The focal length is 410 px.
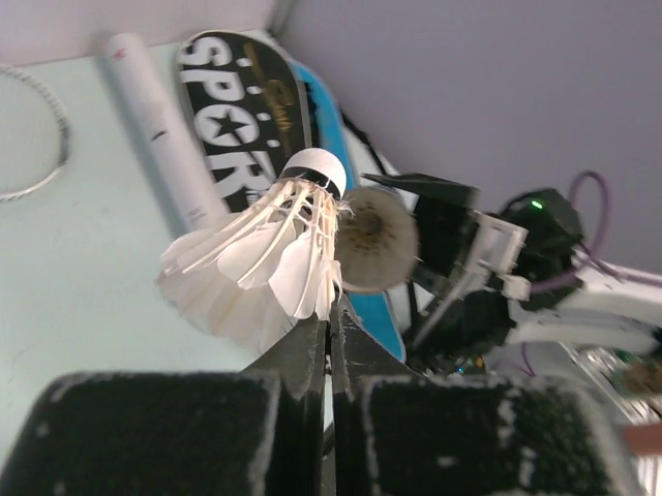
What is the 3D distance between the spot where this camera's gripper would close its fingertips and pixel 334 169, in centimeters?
5.2

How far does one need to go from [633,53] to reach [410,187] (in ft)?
1.57

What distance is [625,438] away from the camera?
2.678ft

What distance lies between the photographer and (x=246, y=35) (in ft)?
2.71

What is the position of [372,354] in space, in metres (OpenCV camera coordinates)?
(0.008, 0.022, 0.086)

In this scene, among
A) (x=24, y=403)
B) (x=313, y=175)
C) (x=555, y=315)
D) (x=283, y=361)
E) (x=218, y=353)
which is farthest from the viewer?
(x=555, y=315)

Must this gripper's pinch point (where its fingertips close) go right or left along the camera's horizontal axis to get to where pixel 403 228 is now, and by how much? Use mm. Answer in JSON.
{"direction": "right", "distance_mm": 43}

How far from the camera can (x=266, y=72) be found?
0.81 m

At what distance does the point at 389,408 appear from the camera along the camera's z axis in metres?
0.03

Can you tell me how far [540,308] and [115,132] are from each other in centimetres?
65.5

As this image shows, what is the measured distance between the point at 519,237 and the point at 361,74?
2.227ft

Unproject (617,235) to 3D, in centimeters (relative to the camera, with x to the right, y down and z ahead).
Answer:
(52.9, -3.0, 74.9)

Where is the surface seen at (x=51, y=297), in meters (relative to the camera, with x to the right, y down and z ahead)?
(-0.336, 0.055, 0.474)

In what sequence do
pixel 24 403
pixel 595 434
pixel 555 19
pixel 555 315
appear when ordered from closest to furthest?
pixel 595 434
pixel 24 403
pixel 555 315
pixel 555 19

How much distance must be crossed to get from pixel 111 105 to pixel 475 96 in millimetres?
649

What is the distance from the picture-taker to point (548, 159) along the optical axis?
75.7cm

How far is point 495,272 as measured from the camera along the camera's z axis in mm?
360

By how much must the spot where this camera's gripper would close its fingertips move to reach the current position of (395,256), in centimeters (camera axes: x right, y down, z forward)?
(3.9, -1.4, 9.6)

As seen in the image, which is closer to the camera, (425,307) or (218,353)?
(218,353)

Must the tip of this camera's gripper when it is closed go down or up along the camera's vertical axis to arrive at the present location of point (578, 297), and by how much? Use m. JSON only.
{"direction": "down", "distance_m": 0.038}

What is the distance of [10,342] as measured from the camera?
43.6cm

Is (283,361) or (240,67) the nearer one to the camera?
(283,361)

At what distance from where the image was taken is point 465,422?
3.2 cm

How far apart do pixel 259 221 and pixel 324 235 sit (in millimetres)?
22

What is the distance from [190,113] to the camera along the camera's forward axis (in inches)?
27.34

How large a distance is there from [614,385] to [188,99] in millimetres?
1053

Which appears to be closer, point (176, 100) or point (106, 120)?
point (106, 120)
